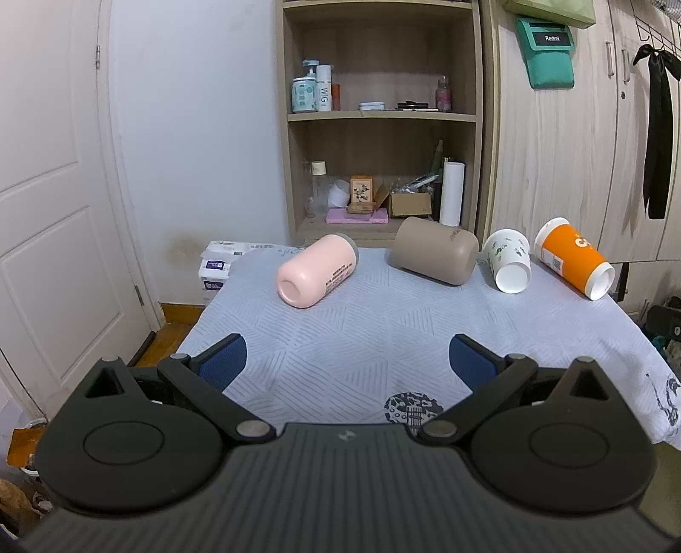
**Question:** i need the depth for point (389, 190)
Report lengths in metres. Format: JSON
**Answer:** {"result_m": 0.959}

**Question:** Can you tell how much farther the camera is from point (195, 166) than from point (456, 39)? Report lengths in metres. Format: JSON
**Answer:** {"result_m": 0.424}

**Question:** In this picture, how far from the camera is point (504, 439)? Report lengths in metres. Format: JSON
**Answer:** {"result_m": 0.052}

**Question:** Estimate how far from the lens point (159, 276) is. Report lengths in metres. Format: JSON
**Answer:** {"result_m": 1.340}

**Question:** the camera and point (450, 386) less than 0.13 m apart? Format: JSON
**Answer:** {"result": false}

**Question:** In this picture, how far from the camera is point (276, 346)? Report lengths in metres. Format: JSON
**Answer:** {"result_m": 0.316}

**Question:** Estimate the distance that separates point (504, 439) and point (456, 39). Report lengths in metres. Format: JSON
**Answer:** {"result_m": 0.954}

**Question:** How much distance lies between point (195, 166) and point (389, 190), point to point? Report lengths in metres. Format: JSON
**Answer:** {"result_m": 0.754}

